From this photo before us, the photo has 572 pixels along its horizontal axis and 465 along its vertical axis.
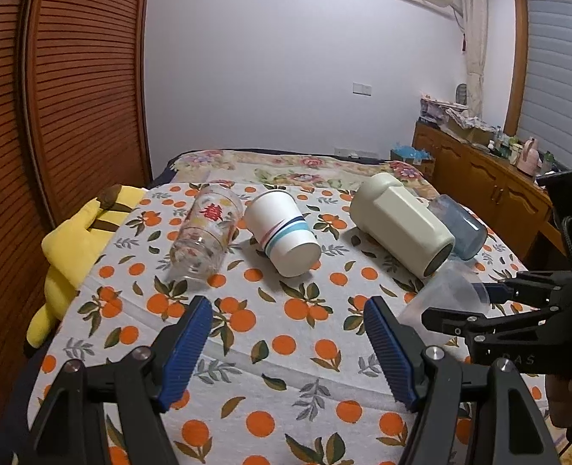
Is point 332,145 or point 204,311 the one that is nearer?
point 204,311

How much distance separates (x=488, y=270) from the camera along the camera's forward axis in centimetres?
32.1

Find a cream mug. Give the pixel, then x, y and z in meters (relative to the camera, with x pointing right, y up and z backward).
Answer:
(403, 222), at (0.140, 0.012, -0.291)

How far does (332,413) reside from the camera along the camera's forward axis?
0.535 ft

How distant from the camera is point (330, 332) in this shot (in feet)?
0.75

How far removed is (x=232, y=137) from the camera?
2.10 meters

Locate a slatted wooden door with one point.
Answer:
(57, 98)

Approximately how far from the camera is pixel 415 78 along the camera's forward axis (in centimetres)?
187.6

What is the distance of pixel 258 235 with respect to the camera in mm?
288

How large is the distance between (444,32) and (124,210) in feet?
9.27

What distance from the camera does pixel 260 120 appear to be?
204.5 cm

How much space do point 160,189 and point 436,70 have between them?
2.59 meters

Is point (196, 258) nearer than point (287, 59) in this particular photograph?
Yes

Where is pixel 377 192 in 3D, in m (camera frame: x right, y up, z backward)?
(0.118, 0.051, -0.321)

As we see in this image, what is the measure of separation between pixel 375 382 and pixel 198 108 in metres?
2.24

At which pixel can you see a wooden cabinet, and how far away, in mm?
[483, 179], 1334 mm

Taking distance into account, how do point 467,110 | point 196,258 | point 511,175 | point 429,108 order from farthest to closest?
point 429,108, point 467,110, point 511,175, point 196,258

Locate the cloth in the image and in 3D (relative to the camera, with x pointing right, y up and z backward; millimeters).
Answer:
(283, 367), at (-2, -111, -196)

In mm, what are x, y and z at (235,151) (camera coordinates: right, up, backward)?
(-287, 456, -1417)

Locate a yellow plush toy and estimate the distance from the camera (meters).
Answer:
[74,256], 0.375 meters

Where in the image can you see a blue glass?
[462,226]

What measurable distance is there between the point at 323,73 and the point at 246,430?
2.26 meters

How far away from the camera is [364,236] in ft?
1.21
